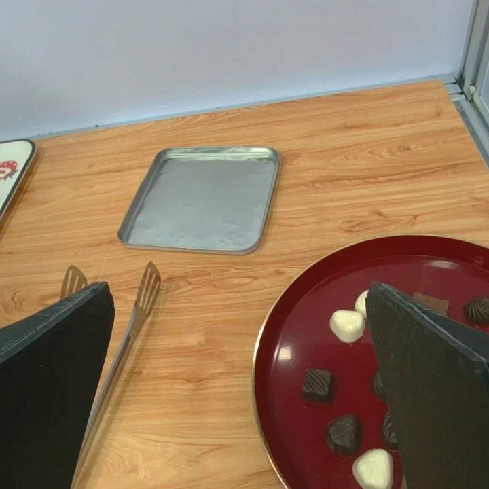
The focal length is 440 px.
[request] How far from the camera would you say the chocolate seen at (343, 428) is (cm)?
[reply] The camera is 35.6 centimeters from the chocolate seen at (343, 428).
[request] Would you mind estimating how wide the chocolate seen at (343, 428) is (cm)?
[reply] Looks like 2.9 centimeters.
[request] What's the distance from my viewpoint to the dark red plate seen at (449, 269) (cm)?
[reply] The dark red plate seen at (449, 269) sits about 45.1 centimeters away.
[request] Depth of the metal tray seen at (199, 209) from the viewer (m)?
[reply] Approximately 0.576 meters.
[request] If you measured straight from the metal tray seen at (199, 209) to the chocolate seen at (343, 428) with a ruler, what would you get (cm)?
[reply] Best guess: 32.5 centimeters.
